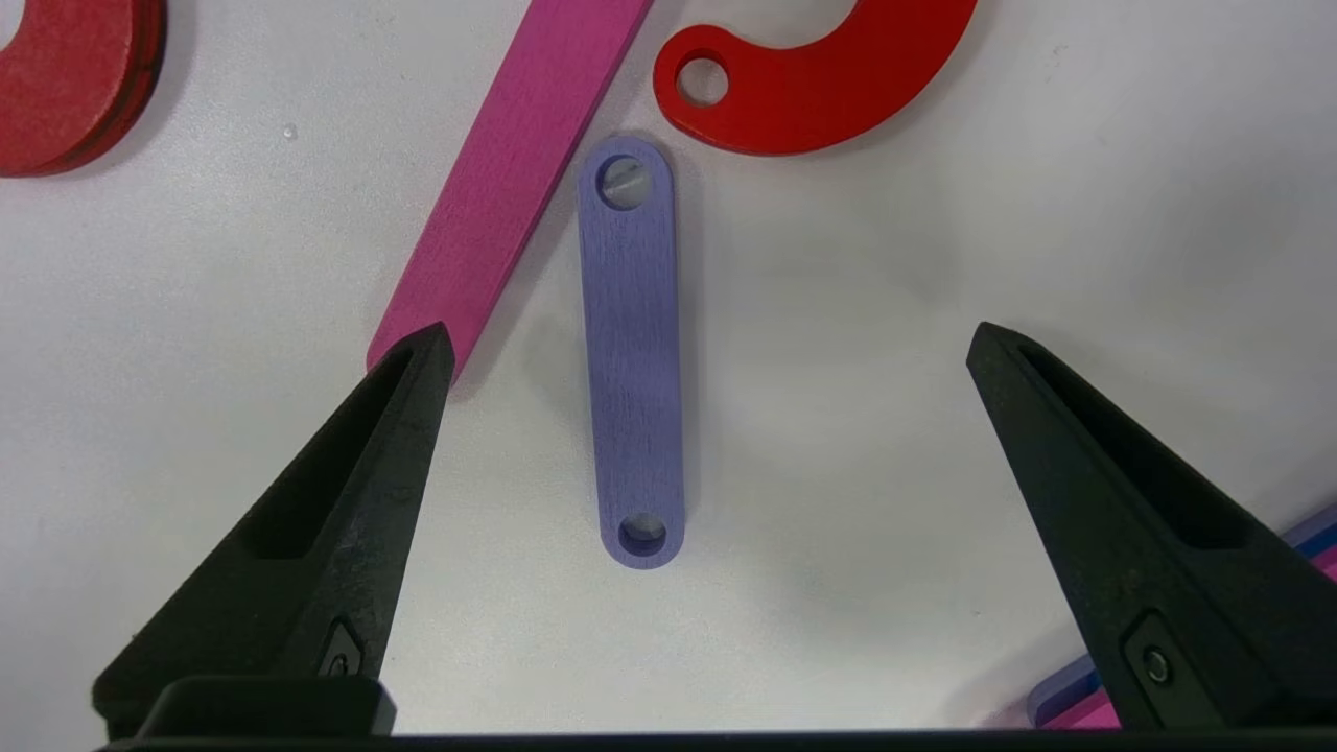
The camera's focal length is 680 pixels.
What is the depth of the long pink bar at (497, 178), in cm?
12.9
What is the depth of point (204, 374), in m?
0.147
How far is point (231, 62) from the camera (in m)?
0.131
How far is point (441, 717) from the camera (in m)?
0.164
